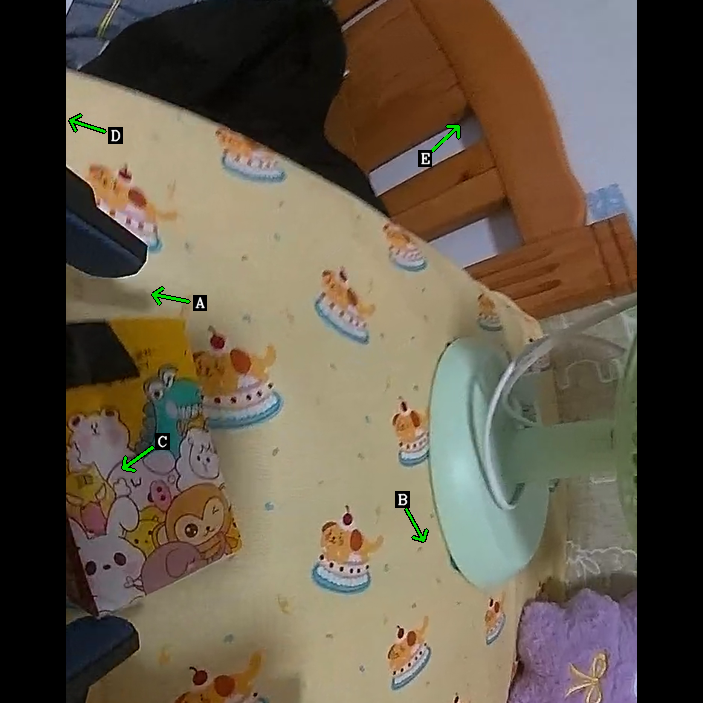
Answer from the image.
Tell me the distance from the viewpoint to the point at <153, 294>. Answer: About 14.8 centimeters
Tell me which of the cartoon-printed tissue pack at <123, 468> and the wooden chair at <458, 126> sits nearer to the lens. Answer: The cartoon-printed tissue pack
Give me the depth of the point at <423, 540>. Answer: About 23.1 centimeters
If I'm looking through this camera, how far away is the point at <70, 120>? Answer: About 13.9 centimeters
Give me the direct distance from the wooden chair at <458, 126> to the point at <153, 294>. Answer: About 57.6 centimeters
